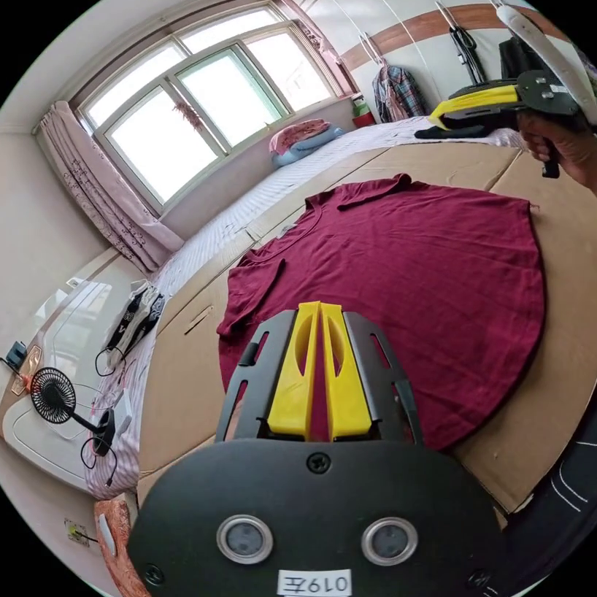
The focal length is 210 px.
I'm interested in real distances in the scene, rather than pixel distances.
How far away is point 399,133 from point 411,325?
74.08 inches

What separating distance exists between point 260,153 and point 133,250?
8.557 feet

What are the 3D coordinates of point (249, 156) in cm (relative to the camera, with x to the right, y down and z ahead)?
(-87.6, -242.1, 301.3)

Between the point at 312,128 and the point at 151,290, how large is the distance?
3020 millimetres

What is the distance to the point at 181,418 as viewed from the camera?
46.8cm

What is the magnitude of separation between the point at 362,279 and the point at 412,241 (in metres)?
0.150

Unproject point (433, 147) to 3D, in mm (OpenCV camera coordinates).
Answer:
(647, -755, 710)

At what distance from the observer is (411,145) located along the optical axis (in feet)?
2.820

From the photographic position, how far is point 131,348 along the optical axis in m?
1.245

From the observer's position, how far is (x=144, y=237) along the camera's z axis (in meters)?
2.708

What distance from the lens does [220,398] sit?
442 millimetres

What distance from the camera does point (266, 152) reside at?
120.03 inches

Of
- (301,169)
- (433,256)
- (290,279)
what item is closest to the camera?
(433,256)

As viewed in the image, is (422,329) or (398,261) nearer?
(422,329)

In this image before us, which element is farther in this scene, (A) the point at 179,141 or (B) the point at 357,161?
(A) the point at 179,141

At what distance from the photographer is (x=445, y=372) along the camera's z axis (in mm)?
224

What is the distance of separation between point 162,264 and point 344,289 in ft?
11.749

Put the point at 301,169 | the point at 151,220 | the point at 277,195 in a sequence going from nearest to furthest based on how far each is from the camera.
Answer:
1. the point at 277,195
2. the point at 301,169
3. the point at 151,220

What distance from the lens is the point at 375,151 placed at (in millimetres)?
1078

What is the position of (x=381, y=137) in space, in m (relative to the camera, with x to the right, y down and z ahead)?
(0.708, -1.445, 1.416)

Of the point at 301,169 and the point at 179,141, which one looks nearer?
the point at 301,169

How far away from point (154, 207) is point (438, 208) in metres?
4.249

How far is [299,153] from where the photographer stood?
8.382ft
